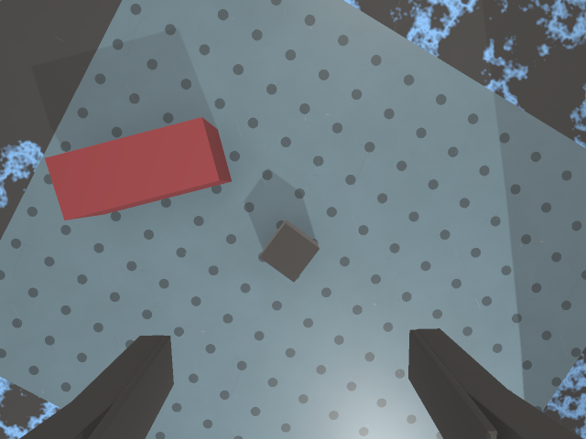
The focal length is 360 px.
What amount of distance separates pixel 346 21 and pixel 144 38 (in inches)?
6.10

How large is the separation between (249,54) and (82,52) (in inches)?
5.02

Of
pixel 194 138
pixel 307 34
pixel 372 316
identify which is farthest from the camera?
pixel 372 316

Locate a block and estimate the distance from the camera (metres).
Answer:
(289, 251), 0.258 metres

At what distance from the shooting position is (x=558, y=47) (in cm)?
27.7

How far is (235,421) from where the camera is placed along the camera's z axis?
0.302 m

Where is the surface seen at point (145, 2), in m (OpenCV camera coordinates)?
(-0.112, -0.165, 0.271)

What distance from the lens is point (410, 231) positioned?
289 millimetres

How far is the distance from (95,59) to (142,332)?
0.716ft

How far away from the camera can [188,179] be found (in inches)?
9.20

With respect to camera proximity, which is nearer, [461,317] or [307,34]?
[307,34]

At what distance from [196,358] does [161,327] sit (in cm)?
3.8

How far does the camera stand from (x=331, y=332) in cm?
29.6

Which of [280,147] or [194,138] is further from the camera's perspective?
[280,147]

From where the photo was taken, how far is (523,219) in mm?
288

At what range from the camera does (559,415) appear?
0.304 metres

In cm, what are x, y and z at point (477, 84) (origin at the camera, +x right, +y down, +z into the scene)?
(14.3, -10.5, 27.8)

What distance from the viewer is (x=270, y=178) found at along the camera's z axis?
0.932ft
